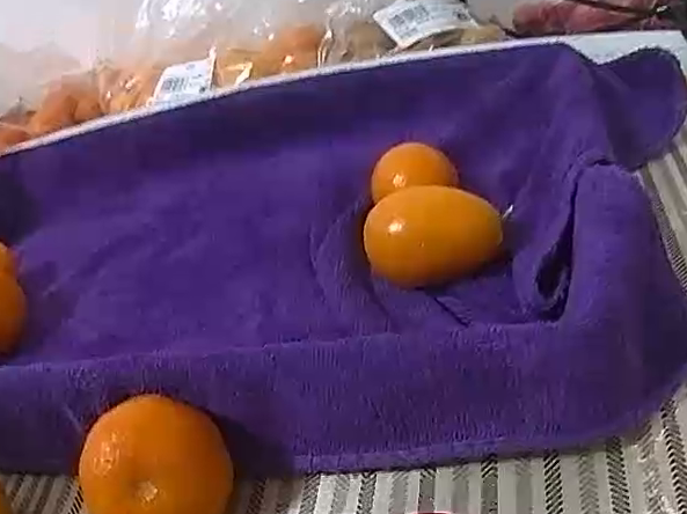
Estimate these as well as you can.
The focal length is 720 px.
Q: To list the orange fruit @ (152, 467) after the yellow-orange oval fruit @ (422, 236) when naming things across the image from one edge to the other, which edge, left or right, do you begin at?
A: right
Q: If this photo were rotated a full 360 degrees, would the orange fruit @ (152, 467) end up to the right or left of the yellow-orange oval fruit @ (422, 236)?
A: left
Q: If this photo were flipped left-to-right, on which side would the purple towel @ (190, 247) appear, right or left?
A: right
